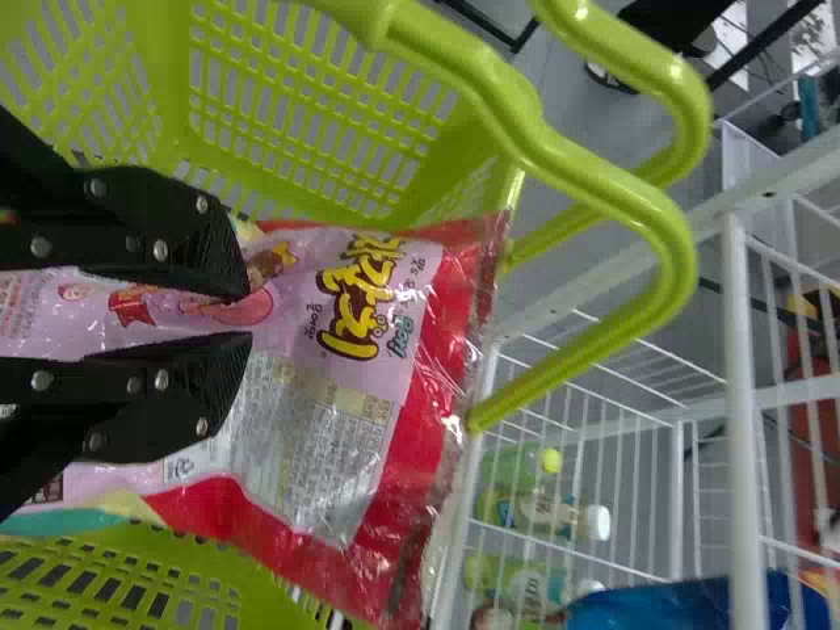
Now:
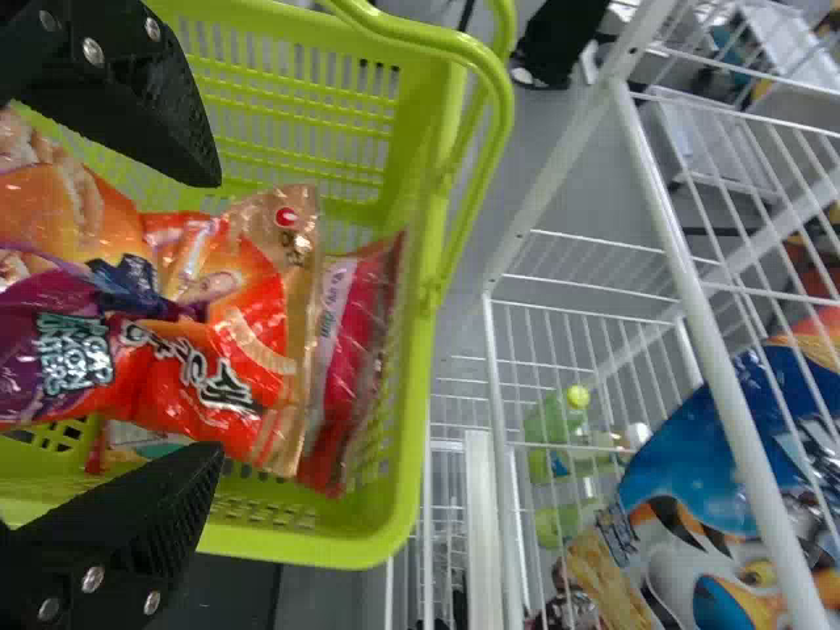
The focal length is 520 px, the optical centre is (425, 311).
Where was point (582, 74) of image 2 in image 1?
hidden
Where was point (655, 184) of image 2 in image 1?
[747, 382]
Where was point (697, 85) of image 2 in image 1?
[765, 130]
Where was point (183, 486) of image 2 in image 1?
on the gripper
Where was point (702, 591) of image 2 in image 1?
out of view
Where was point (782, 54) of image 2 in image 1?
out of view
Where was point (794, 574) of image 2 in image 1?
out of view
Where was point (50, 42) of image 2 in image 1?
on the gripper
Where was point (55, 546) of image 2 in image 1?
on the gripper
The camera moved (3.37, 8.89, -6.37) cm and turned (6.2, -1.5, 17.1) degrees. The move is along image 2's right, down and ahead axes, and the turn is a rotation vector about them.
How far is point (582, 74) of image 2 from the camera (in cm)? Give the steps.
Match in image 1: hidden, so can't triangulate
Depth ≈ 237.2 cm
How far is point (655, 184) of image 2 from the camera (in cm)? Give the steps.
Match in image 1: (747, 382)
Lens distortion: small
Corrected for the turn = (747, 382) rotated by (-6.2, 1.5, -17.1) degrees = (785, 338)
Parallax in y = 338 - 184 = 154 px
Pixels from centre = 338 - 311 = 27 px
Depth = (focal length × move down - pixels from centre × move ahead) / parallax = (520 × 8.89 - 27 × (-6.37)) / 154 = (4622.8 - (-171.99)) / 154 = 4794.79 / 154 = 31.1 cm
